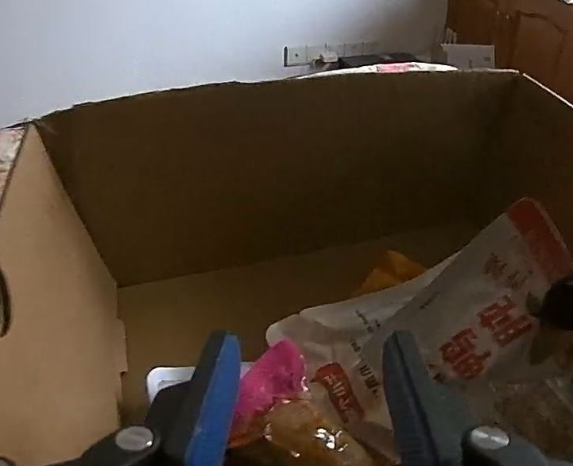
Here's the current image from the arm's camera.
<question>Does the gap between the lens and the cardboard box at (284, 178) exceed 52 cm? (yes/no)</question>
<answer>no</answer>
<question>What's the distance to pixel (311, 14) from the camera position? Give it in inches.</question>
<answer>71.6 in</answer>
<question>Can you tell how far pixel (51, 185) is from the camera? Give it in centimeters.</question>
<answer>22.4 cm</answer>
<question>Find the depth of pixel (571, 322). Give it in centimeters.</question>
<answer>14.7 cm</answer>
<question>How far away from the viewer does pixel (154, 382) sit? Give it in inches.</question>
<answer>8.9 in</answer>
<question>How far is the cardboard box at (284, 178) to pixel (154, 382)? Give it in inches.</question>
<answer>5.4 in</answer>
